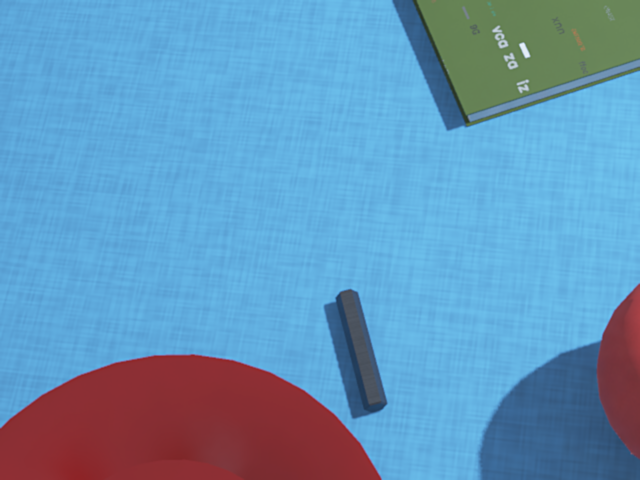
what is distance of pixel (141, 379) to the camera
(in inches) ~23.9in.
What is the distance between the camera and pixel (284, 437) in inches? ~23.3in.
dist pixel (190, 395) to pixel (582, 48) in inches? ~8.5in.
Could you tell me how far apart pixel (137, 173) and pixel (364, 315) really are in inches? ~4.6in.
the depth at pixel (137, 173) in inches? ~26.3in.
